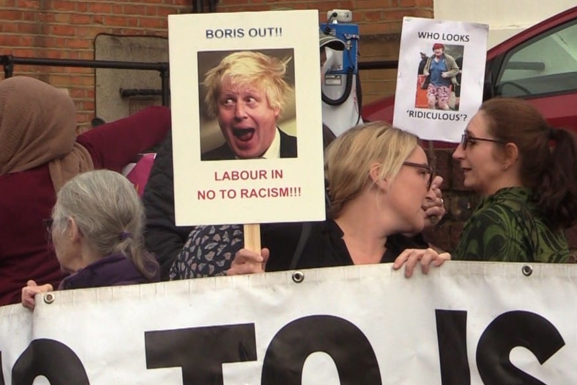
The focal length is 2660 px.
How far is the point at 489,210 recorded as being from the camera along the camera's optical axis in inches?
314

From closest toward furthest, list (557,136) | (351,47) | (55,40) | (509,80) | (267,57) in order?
(267,57), (557,136), (351,47), (509,80), (55,40)

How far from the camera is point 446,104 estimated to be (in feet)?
37.4

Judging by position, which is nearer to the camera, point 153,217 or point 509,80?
point 153,217

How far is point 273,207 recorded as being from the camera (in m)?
6.94

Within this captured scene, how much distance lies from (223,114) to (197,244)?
0.86m

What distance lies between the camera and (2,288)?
27.5ft

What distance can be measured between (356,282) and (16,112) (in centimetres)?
166

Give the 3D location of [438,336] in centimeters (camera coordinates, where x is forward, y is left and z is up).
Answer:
(734, -41, -40)

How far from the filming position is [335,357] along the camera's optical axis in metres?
7.29

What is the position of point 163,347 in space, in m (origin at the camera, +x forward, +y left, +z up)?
(7.29, 0.34, -0.42)

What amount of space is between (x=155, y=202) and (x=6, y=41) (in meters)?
9.85

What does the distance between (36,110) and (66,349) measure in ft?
4.67

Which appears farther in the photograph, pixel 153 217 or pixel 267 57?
pixel 153 217

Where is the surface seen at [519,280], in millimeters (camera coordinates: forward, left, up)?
(7340, -639, -242)

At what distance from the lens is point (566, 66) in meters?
15.1

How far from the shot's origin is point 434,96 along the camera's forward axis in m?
11.4

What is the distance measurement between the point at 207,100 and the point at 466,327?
3.28 ft

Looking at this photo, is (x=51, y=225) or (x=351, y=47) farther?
(x=351, y=47)

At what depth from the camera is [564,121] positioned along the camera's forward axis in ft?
47.0

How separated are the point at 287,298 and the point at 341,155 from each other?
61 cm

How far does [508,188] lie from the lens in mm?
8244

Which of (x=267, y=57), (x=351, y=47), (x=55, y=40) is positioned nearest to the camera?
(x=267, y=57)
